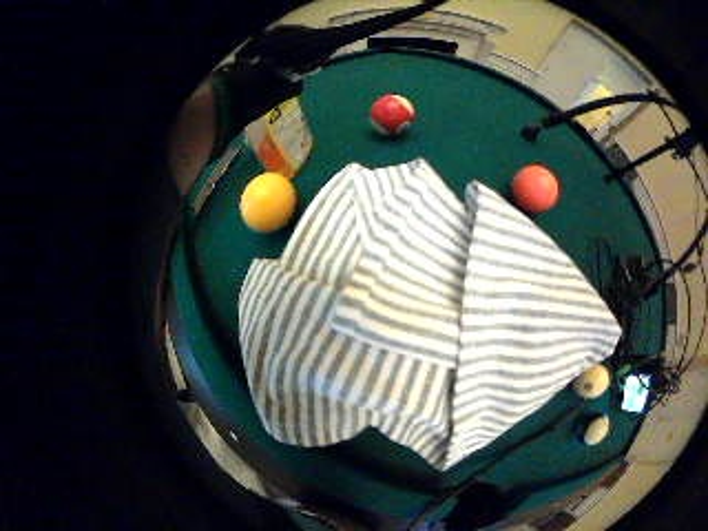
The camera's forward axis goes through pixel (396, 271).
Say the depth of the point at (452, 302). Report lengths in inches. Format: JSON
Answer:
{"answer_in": 4.6}
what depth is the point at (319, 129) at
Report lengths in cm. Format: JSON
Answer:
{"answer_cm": 20.9}
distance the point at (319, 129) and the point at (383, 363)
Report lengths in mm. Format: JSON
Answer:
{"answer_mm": 342}
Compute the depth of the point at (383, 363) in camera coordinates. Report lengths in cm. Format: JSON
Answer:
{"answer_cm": 9.7}
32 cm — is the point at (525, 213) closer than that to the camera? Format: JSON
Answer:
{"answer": true}
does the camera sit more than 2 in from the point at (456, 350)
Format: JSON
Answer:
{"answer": true}
